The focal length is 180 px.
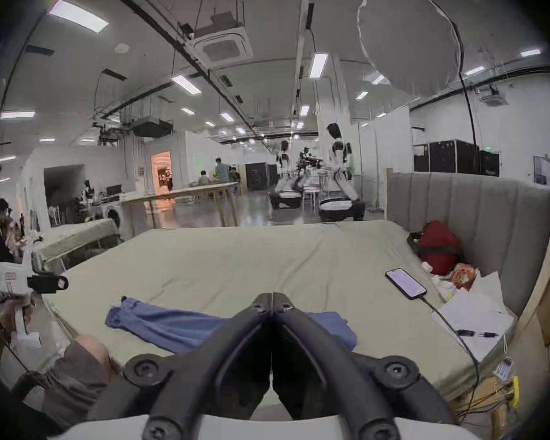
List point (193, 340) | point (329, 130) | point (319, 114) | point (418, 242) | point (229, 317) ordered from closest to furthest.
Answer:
point (193, 340), point (229, 317), point (418, 242), point (329, 130), point (319, 114)

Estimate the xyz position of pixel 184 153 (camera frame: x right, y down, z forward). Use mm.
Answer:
(-3647, -2687, 6446)

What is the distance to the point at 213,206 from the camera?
5.770 m

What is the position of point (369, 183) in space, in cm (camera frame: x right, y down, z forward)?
(198.9, -76.8, 347.8)

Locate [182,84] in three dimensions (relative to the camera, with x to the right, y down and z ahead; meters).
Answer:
(-2.293, -3.355, 3.302)

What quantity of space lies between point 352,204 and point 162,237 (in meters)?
2.370

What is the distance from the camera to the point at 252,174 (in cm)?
812.3

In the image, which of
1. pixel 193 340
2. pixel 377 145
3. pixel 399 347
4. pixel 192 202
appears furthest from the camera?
pixel 192 202

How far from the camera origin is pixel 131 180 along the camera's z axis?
615.1 centimetres

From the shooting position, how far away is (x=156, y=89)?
3523mm

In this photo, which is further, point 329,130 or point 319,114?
point 319,114

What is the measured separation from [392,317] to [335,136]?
8.711 ft

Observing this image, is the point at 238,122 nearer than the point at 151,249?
No

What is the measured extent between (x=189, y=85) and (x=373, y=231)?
16.605 ft

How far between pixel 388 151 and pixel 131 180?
8.887 m

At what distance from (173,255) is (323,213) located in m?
2.232

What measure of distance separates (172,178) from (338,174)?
270.06 inches

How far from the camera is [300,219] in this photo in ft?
10.566

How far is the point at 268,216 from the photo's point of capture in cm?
370.2

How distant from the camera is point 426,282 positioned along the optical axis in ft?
1.459

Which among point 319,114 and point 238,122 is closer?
point 319,114

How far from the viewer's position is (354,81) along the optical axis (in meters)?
5.649

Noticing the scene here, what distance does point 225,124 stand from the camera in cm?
772.7
